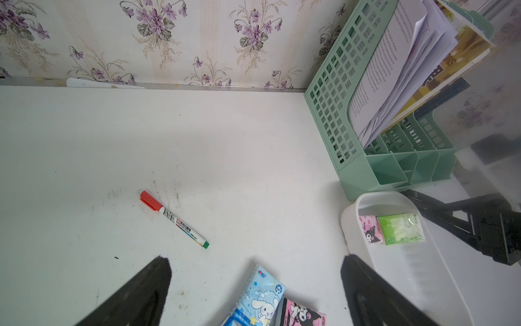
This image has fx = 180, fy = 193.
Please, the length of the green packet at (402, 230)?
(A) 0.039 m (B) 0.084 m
(B) 0.084 m
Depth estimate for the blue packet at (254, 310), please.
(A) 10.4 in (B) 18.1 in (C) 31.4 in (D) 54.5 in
(A) 10.4 in
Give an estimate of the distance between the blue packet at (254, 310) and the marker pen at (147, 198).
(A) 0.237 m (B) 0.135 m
(A) 0.237 m
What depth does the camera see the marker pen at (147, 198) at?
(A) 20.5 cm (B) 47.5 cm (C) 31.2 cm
(C) 31.2 cm
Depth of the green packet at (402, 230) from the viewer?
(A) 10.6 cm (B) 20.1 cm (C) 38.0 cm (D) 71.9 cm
(C) 38.0 cm
